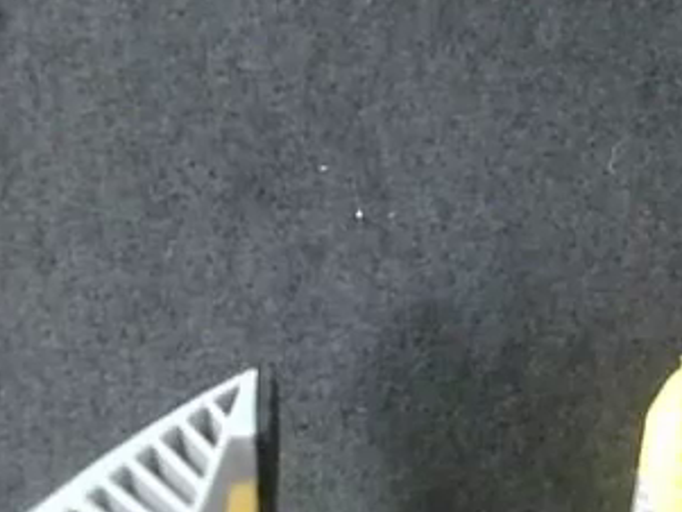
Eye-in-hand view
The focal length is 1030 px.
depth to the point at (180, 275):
16 cm.
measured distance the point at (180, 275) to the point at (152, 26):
4 cm.
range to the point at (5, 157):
17 cm.
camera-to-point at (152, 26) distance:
17 cm.
